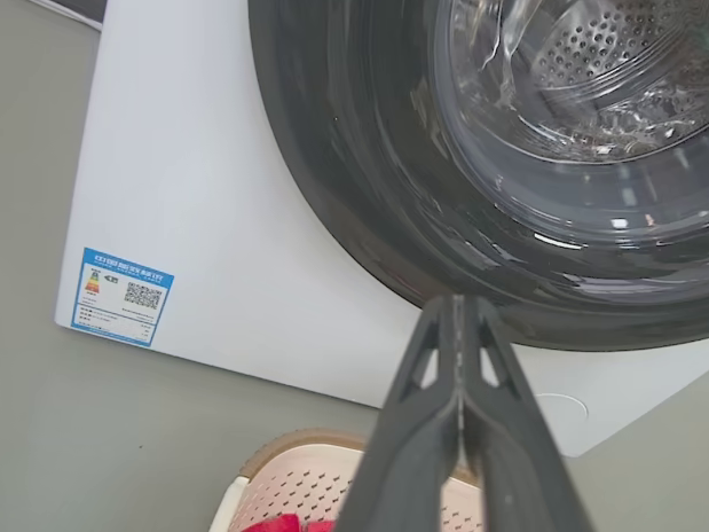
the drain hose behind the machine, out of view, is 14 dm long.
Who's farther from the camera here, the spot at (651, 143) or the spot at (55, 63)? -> spot at (55, 63)
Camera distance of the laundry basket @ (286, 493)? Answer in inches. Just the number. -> 19.1
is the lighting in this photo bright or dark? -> fairly bright and even
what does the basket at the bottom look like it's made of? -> it looks like it's made of plastic.
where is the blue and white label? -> it's stuck on the lower left corner of the white washing machine's front.
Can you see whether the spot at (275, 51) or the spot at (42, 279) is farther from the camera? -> spot at (42, 279)
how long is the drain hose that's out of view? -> the drain hose is 14 dm long.
